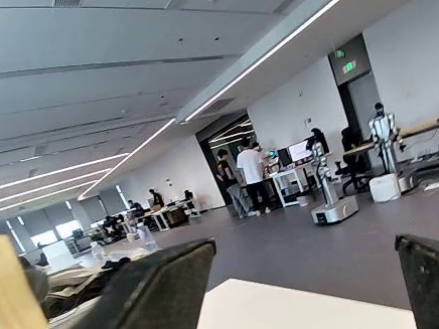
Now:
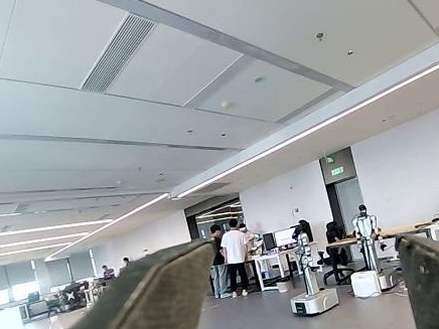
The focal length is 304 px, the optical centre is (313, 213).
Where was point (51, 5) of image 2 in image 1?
out of view
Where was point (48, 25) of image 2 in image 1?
out of view
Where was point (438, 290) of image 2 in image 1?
on the gripper
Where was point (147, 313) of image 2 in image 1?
on the gripper
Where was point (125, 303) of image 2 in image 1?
on the gripper
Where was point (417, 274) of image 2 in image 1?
on the gripper
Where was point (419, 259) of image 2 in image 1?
on the gripper
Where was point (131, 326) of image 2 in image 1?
on the gripper
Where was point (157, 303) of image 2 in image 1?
on the gripper
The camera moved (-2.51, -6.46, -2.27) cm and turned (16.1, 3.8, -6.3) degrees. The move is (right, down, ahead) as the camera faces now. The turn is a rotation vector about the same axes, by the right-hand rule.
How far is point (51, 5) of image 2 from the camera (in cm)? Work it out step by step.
In image 1: out of view, so can't triangulate
Depth by eye ≈ 162.6 cm
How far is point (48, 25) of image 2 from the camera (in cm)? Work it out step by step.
In image 1: out of view, so can't triangulate
Depth by eye ≈ 173.4 cm
